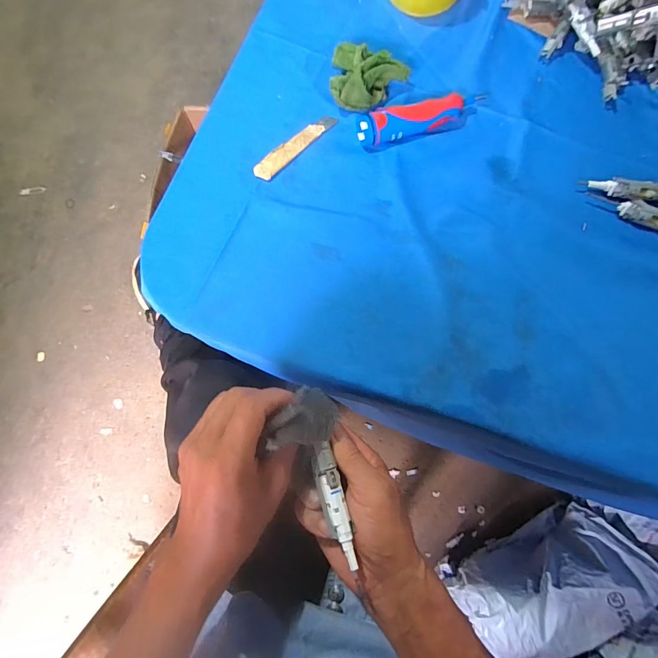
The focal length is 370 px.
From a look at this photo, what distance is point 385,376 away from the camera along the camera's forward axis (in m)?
0.37

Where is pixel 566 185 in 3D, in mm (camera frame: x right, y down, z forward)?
(267, -161, 415)

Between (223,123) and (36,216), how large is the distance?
100.2 centimetres

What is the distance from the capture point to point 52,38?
127.1cm

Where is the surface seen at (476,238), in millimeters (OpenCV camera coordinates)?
(160, -98, 401)

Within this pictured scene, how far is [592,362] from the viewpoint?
37.1 centimetres

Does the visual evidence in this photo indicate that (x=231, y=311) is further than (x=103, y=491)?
No

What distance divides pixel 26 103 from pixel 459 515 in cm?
179.6

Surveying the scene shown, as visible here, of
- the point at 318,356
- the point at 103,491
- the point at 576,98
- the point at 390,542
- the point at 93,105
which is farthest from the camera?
the point at 93,105

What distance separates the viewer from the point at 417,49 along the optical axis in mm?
473

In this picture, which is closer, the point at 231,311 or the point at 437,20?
the point at 231,311

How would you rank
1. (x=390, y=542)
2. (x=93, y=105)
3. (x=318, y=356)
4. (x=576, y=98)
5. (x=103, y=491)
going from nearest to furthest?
(x=390, y=542), (x=318, y=356), (x=576, y=98), (x=103, y=491), (x=93, y=105)

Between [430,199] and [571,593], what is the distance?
785 mm

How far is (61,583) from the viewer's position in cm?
87.6

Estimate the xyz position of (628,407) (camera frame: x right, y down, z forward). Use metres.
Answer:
(0.290, 0.076, 0.358)

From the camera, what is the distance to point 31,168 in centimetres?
115.4

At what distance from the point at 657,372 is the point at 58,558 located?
1213mm

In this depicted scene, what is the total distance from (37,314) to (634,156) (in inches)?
52.91

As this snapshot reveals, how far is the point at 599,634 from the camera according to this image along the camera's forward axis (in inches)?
27.90

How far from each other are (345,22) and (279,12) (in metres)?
0.09

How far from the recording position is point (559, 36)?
458 mm

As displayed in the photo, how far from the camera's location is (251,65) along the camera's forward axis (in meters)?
0.46

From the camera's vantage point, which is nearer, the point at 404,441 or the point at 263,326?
the point at 263,326
